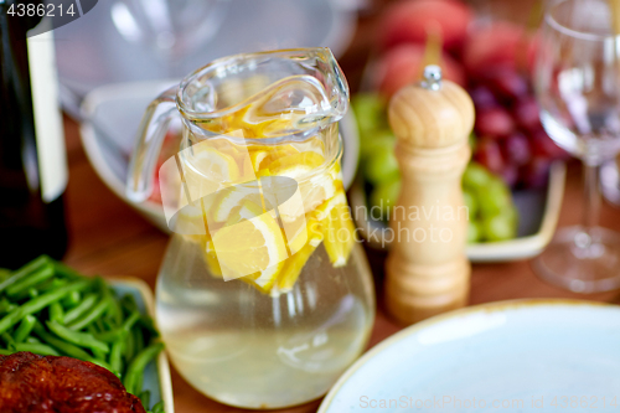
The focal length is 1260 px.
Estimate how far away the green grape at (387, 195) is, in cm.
101.0
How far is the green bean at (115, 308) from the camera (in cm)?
88.2
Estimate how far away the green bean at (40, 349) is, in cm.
83.0
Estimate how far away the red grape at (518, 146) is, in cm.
105.1
